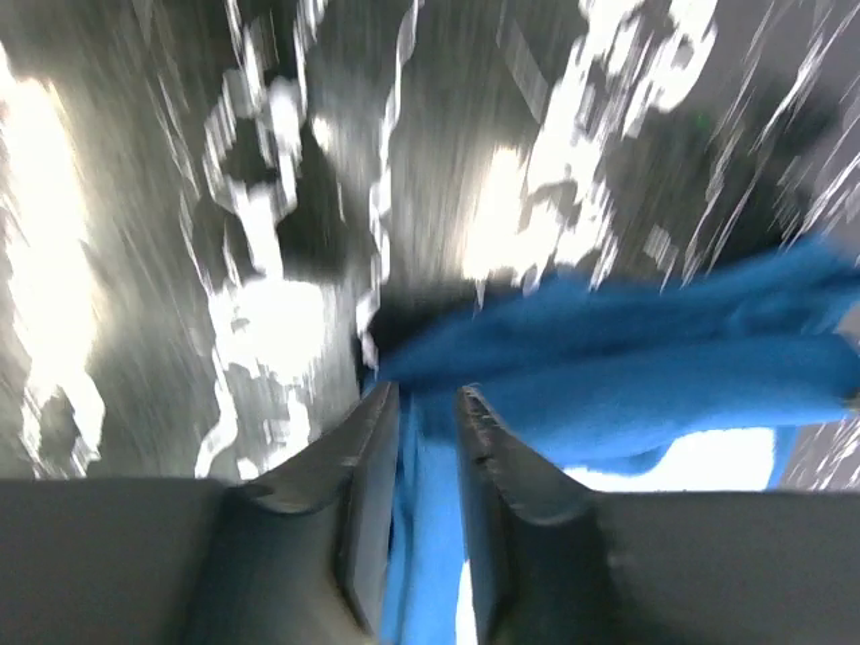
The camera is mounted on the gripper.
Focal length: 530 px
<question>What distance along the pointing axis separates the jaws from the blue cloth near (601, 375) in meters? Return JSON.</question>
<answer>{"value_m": 0.04}</answer>
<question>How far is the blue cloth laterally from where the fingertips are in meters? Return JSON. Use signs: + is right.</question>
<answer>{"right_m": 0.07}</answer>
